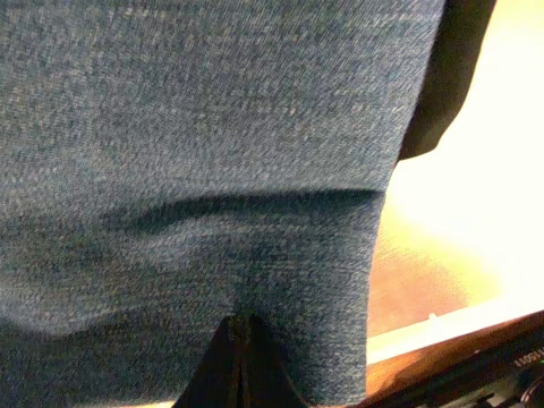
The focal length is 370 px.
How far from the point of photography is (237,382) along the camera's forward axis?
0.217 feet

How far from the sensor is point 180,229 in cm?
9.8

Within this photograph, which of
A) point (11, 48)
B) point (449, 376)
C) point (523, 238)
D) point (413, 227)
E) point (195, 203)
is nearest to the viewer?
point (11, 48)

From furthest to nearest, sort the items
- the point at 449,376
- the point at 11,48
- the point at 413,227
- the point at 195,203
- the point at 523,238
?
the point at 449,376, the point at 523,238, the point at 413,227, the point at 195,203, the point at 11,48

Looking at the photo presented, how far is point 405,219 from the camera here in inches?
10.09

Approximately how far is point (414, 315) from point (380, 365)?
53mm

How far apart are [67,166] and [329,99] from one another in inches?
2.46

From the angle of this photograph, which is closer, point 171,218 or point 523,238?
point 171,218

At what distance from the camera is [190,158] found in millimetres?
87

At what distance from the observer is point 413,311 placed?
293 mm

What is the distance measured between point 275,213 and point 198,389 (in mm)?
49

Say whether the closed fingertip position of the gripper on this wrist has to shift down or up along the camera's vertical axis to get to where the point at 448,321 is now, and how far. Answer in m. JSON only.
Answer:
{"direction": "down", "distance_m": 0.061}

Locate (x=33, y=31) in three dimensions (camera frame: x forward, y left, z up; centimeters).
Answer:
(6.6, 4.5, 3.3)

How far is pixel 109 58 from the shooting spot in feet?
0.233

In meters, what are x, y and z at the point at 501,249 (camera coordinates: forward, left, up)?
(0.286, -0.171, -0.035)

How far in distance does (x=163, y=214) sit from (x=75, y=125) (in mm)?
31

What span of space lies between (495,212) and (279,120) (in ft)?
0.800

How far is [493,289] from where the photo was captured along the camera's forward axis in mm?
301

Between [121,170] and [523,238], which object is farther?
[523,238]

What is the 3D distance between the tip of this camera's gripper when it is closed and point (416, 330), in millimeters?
251

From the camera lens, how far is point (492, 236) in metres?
0.279

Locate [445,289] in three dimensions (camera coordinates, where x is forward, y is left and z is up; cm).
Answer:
(29.1, -13.3, -6.6)

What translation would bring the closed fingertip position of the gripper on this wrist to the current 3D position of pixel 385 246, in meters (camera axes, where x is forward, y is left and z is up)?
(0.168, -0.087, 0.004)

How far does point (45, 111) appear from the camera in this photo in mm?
75

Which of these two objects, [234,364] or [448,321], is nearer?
[234,364]

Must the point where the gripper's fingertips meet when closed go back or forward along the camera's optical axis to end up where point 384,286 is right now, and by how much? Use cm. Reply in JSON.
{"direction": "forward", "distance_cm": 18.3}

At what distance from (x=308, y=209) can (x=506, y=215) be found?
0.236 metres
